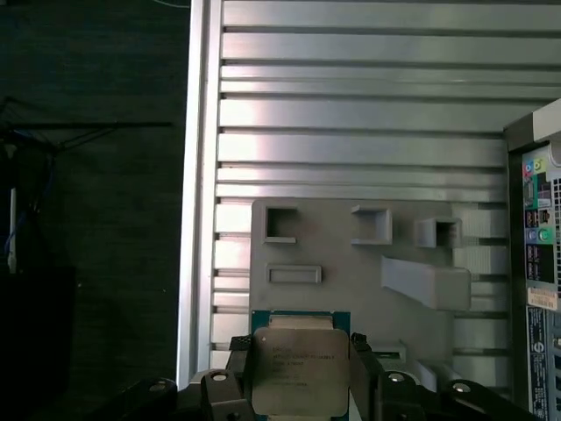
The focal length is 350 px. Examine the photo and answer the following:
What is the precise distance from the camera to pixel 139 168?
124.7 cm

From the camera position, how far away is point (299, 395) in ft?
0.496

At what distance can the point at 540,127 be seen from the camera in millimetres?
322

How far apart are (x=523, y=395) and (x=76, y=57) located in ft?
5.198

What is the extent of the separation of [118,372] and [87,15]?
1.319 meters

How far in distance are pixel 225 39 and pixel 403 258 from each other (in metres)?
0.318

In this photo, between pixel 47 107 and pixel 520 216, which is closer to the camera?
pixel 520 216

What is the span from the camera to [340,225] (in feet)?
1.238

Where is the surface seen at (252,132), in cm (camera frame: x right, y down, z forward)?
(-2.9, -9.2, 39.5)

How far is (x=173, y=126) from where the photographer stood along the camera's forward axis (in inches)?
49.46

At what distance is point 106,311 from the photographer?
1.206 m

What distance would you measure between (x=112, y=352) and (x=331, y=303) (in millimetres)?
1109

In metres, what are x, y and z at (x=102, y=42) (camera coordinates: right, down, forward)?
(-0.665, -0.646, 1.295)

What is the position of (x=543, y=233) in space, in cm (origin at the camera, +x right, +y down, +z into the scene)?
(25.8, 1.9, 33.6)

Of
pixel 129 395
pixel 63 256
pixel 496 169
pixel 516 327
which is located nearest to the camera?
pixel 129 395

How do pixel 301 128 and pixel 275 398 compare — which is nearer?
pixel 275 398

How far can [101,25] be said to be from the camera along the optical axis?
1.300 m

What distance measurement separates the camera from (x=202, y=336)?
37.7cm

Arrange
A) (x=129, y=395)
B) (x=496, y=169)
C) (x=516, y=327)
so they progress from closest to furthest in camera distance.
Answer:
(x=129, y=395)
(x=516, y=327)
(x=496, y=169)

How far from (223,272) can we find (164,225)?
90.9 cm

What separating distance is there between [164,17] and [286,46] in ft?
3.728

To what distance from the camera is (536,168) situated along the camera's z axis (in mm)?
344

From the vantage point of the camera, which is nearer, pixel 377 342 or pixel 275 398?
pixel 275 398
